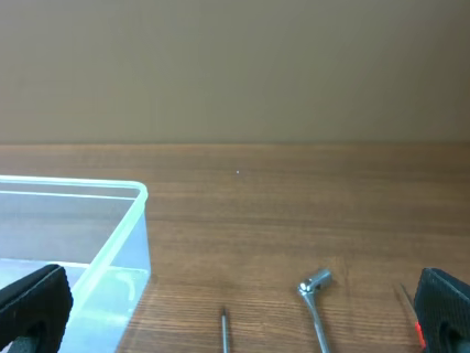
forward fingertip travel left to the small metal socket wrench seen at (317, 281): 18cm
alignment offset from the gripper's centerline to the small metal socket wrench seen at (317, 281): right by 7cm, down by 17cm
